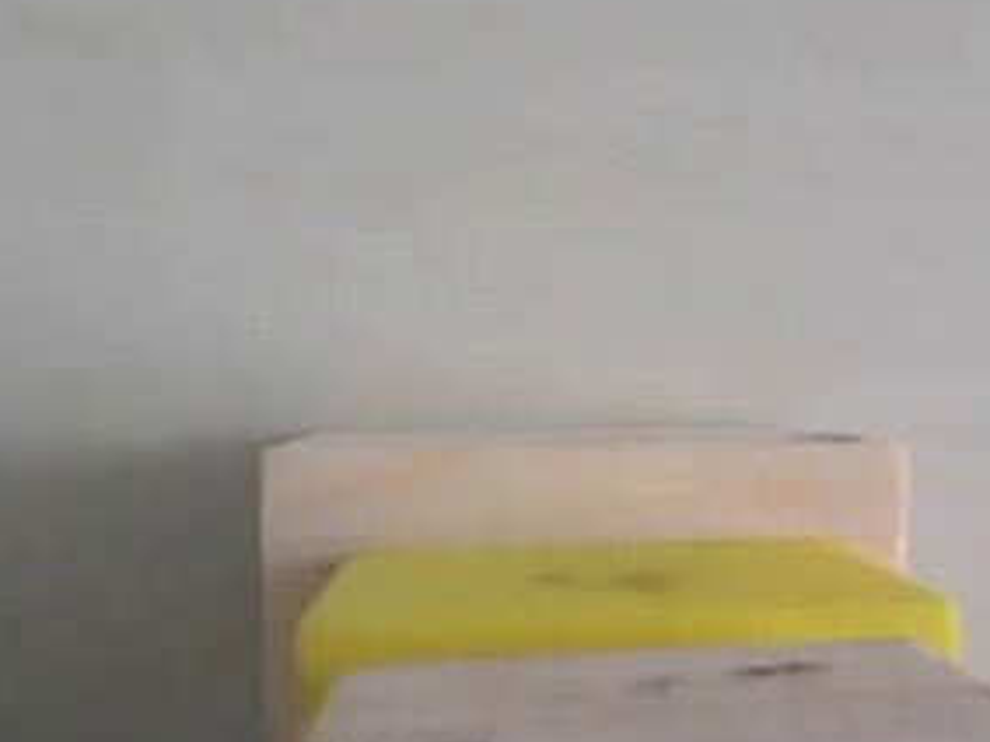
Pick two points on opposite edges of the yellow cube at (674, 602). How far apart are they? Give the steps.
Actual size ≈ 6.0 cm
Endpoints: (300, 637), (913, 581)
Size in pixels = √((913 − 300)² + (637 − 581)²) = 616 px
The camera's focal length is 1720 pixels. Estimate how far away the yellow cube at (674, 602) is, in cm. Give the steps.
Distance from the camera = focal length × actual size / size in pixels = 1720 × 6.0 / 616 = 16.8 cm
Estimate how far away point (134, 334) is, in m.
0.280
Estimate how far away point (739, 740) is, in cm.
10.9
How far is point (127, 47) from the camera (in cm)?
27.6
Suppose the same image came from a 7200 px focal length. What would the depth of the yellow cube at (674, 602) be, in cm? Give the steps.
Distance from the camera = focal length × actual size / size in pixels = 7200 × 6.0 / 616 = 70.1 cm
